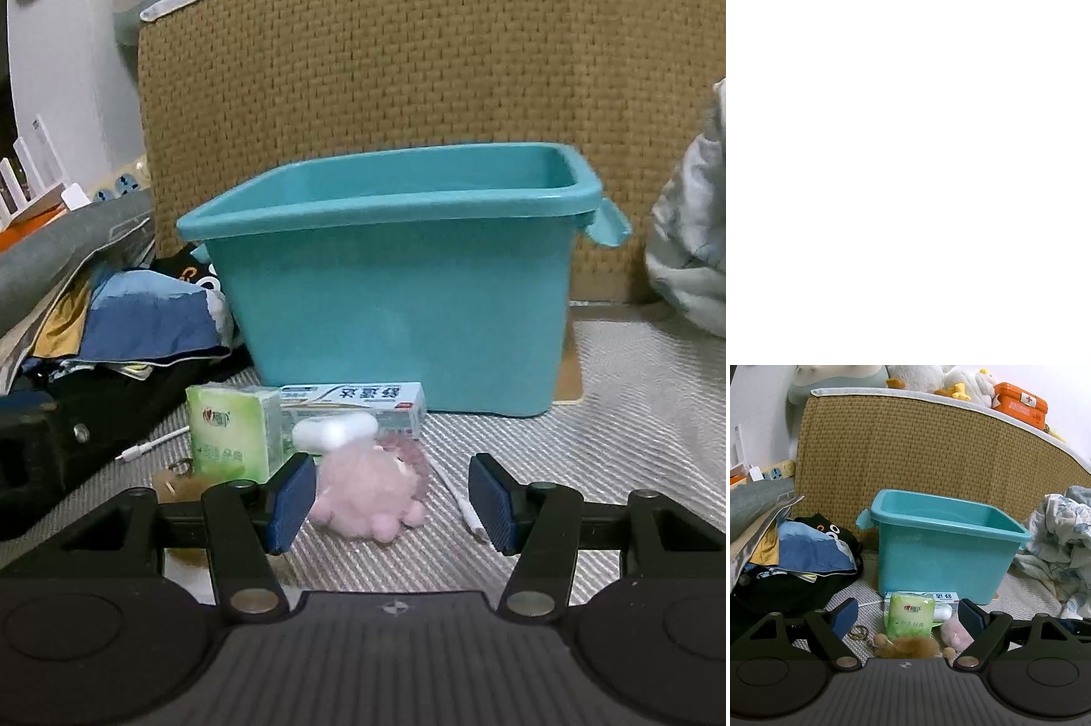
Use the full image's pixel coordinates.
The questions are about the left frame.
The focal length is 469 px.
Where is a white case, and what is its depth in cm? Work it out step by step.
Pixel: (335, 431)
Edges: (291, 440), (379, 426)
Size in the image = √((379 − 291)² + (440 − 426)²) = 89 px
Physical size ≈ 5.0 cm
Depth = focal length × physical size ÷ size in the image = 469 × 5.0 ÷ 89 = 26.3 cm
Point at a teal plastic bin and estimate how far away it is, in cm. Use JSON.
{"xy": [408, 300], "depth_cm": 26.9}
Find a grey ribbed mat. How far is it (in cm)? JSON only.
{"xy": [659, 431], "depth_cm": 25.8}
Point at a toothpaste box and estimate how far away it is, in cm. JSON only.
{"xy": [355, 401], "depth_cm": 29.7}
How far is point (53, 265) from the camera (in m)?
0.389
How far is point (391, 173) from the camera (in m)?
0.381
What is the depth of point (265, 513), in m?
0.089
